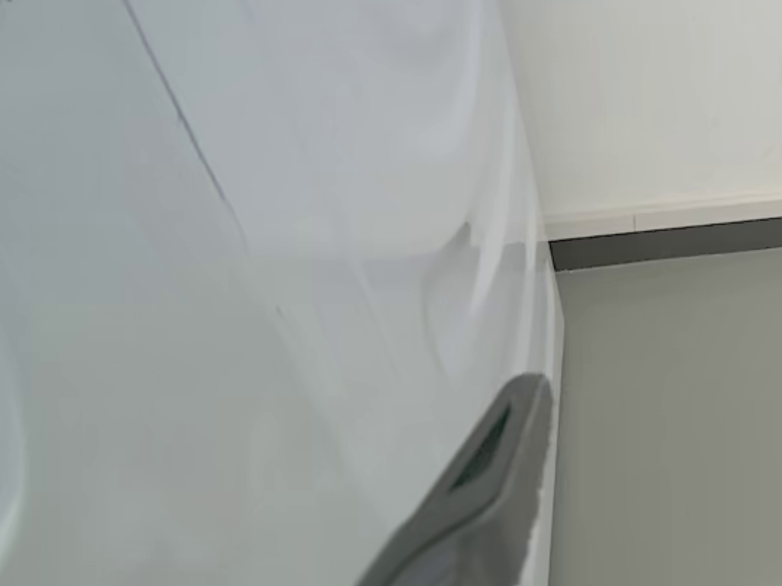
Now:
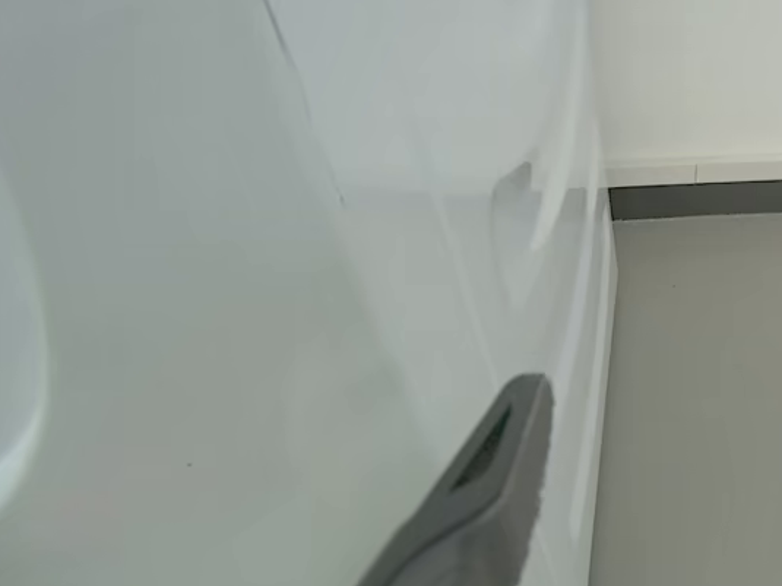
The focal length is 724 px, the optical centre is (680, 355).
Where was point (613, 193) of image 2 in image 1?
[553, 246]
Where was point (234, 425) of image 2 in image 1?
[194, 501]
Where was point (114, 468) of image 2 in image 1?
[86, 546]
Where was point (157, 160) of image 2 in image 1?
[119, 284]
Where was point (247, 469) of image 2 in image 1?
[208, 539]
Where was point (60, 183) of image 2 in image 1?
[35, 307]
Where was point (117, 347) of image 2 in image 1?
[87, 439]
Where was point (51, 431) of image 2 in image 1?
[28, 517]
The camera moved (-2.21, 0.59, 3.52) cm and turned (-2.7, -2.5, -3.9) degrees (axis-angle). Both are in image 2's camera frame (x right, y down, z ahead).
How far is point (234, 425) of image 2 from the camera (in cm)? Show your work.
Match in image 1: (194, 501)
Lens distortion: small
Corrected for the turn = (194, 501) rotated by (2.7, 2.5, 3.9) degrees = (235, 431)
Disparity in y = 431 − 425 = 6 px, too small to triangulate
Estimated depth ≈ 21.9 cm
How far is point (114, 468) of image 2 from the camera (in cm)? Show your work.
Match in image 1: (86, 546)
Lens distortion: too large to triangulate
Estimated depth ≈ 23.2 cm
